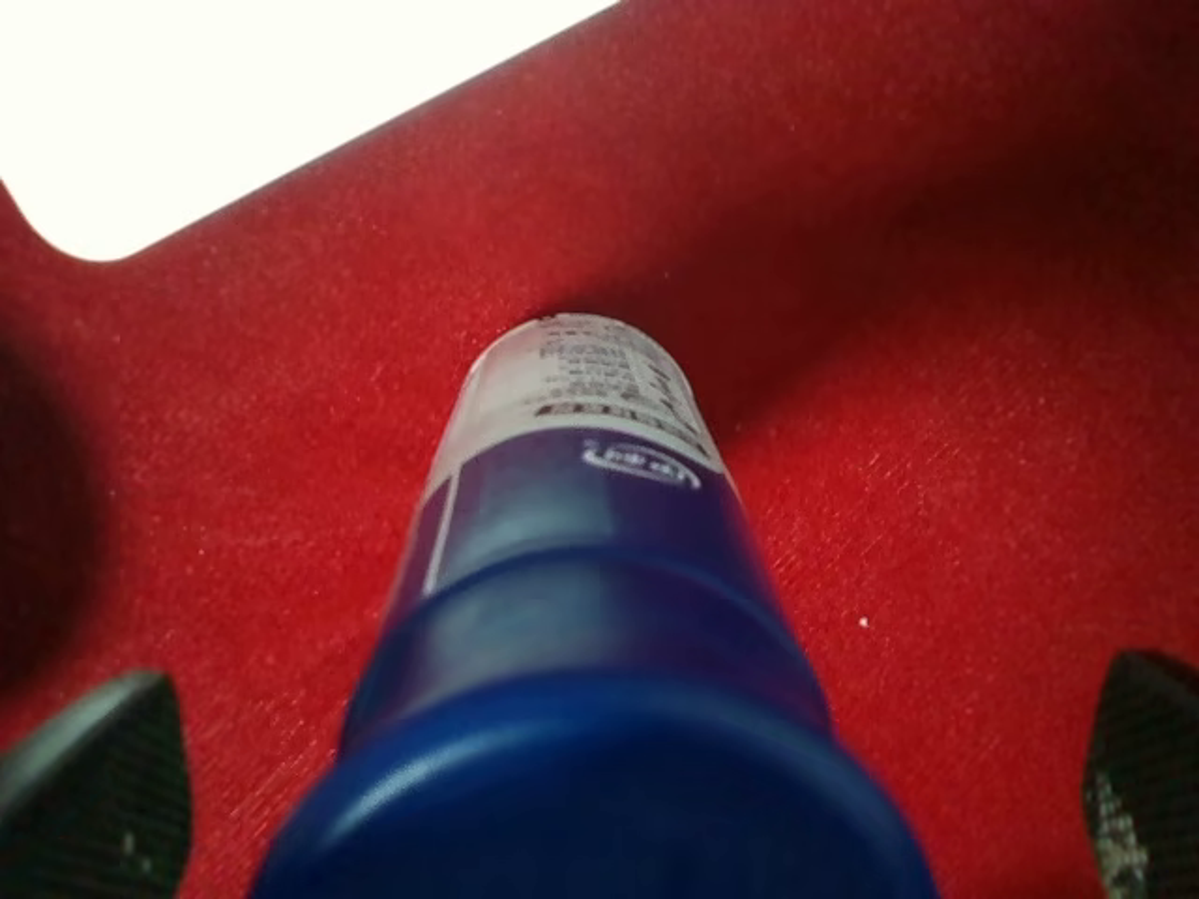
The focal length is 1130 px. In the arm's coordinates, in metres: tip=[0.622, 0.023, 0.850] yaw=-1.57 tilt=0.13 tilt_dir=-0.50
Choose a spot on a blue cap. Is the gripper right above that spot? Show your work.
Blue cap: at (600, 750)
Spot straight below the gripper: (587, 429)
Error right in the image ≈ -0.007 m
Error up in the image ≈ 0.026 m (as if seen from straight overhead; perspective puts the point's pixel below the landing spot)
Image right, in the arm's axes = (cos(yaw), sin(yaw)) = (cos(-1.57), sin(-1.57)) = (0.001, -1.000)
Image up, in the arm's axes = (-sin(yaw), cos(yaw)) = (1.000, 0.001)
Move = error right × image right + error up × image up = -0.007 × (0.001, -1.000) + 0.026 × (1.000, 0.001) = (0.026, 0.007) m
Target = tip + move = (0.622, 0.023) + (0.026, 0.007) = (0.648, 0.030) m
Distance to move = √(0.026² + 0.007²) = 0.027 m
Lined up (within 0.02 m)? 0.027 ≥ 0.02, so no
